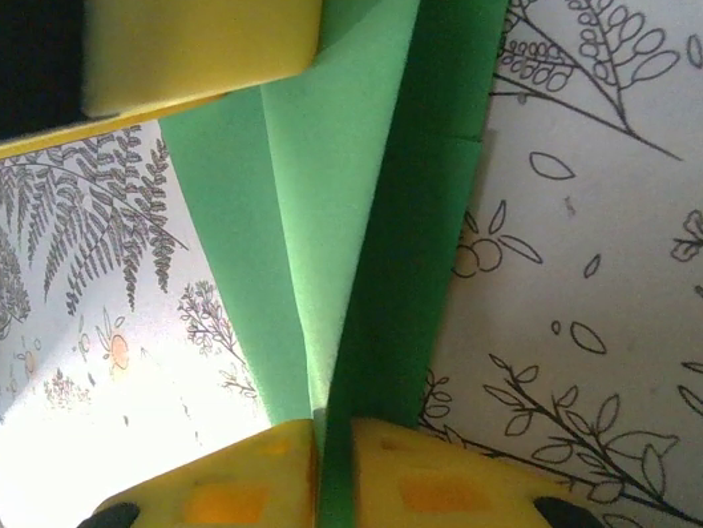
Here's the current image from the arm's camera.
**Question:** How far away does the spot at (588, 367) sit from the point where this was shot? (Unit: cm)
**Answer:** Around 7.2 cm

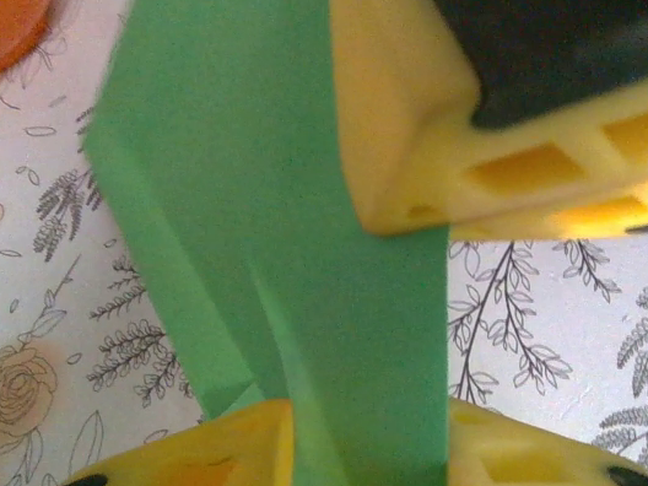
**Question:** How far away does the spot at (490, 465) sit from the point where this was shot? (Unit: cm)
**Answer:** Around 7.0 cm

